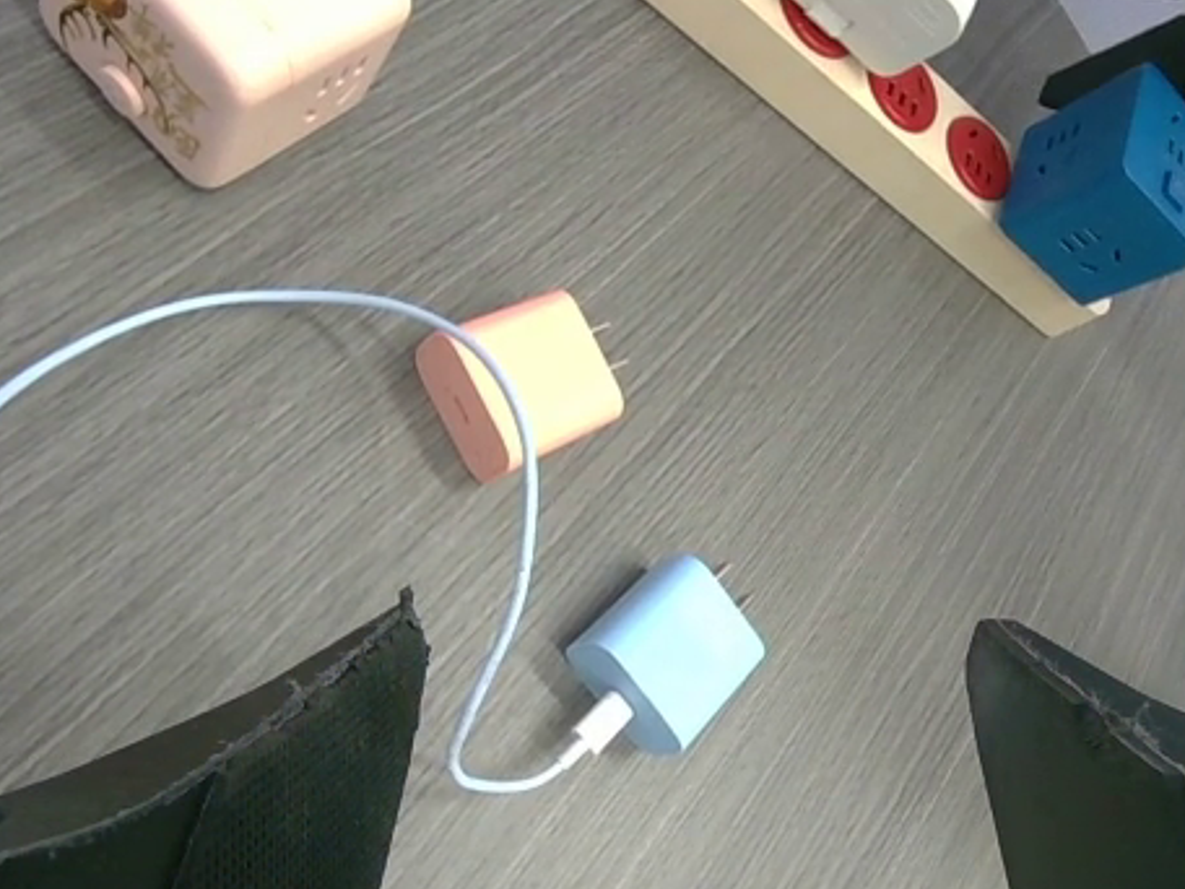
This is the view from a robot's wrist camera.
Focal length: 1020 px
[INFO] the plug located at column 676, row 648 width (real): 0.043 meters
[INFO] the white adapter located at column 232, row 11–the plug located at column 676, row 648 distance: 0.189 meters
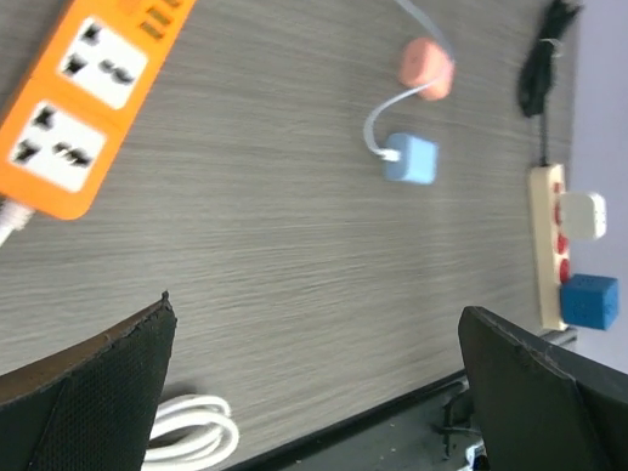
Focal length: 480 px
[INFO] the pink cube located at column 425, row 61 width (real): 0.051 meters
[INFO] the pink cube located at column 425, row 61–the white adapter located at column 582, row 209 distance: 0.331 meters
